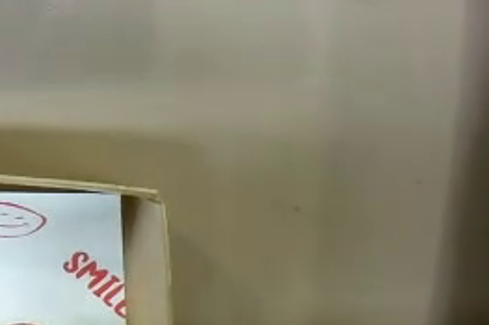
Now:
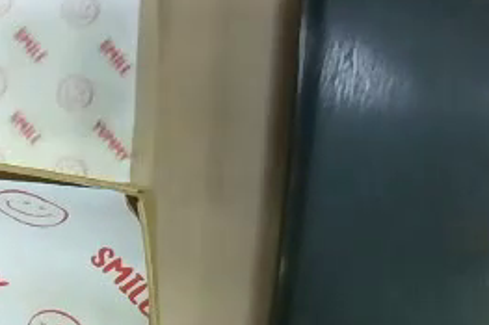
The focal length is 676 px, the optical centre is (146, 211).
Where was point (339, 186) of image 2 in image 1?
out of view
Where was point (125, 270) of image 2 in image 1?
moved
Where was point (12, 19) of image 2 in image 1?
out of view
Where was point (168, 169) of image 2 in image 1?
out of view
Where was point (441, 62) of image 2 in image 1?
out of view
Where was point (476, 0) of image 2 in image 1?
out of view
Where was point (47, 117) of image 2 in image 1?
out of view
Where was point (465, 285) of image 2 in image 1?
out of view
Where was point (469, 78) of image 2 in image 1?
out of view
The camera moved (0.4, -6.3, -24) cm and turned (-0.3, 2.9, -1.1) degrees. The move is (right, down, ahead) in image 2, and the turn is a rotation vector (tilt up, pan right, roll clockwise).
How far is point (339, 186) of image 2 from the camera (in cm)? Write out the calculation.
Match in image 1: out of view, so can't triangulate
Depth ≈ 36.1 cm
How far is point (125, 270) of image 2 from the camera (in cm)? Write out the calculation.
Match in image 1: it moved, so can't triangulate
Depth ≈ 15.2 cm
